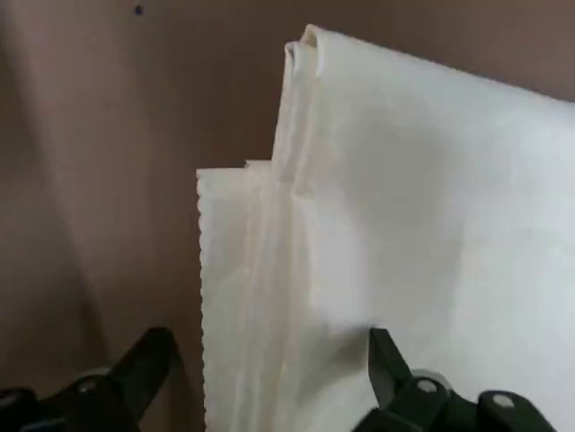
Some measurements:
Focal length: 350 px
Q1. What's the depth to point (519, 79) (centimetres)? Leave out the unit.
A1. 17.4

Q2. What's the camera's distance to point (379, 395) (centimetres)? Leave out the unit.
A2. 12.1

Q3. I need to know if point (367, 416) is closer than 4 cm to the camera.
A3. No.

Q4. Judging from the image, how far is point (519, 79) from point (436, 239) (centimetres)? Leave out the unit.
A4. 9.5

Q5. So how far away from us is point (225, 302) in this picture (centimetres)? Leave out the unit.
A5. 14.7

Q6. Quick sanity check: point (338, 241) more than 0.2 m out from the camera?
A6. No.

